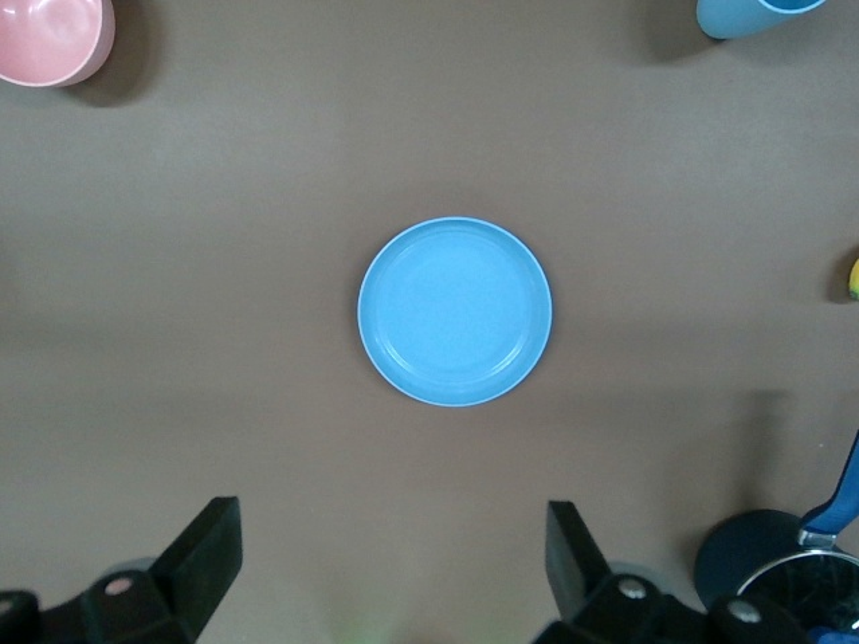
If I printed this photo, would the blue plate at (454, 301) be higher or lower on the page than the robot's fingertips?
Higher.
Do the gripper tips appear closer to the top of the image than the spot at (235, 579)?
Yes.
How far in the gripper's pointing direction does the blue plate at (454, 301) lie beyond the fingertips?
Roughly 15.3 inches.
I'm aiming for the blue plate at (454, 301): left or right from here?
Right.
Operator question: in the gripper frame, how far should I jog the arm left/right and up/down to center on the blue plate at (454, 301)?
Right: 1.5 inches, up: 1.5 inches.
